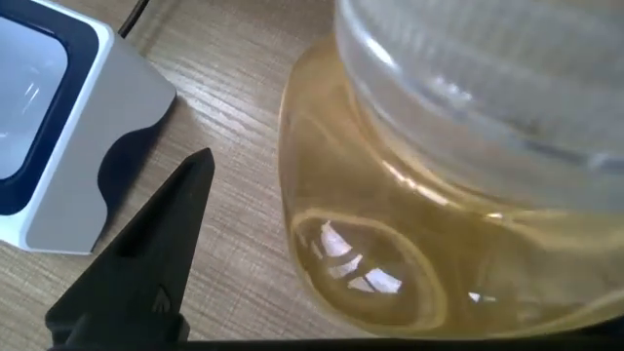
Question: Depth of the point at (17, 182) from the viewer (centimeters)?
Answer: 13.2

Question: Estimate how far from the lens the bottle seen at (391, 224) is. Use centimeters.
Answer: 18.5

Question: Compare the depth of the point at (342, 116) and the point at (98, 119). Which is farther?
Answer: point at (342, 116)

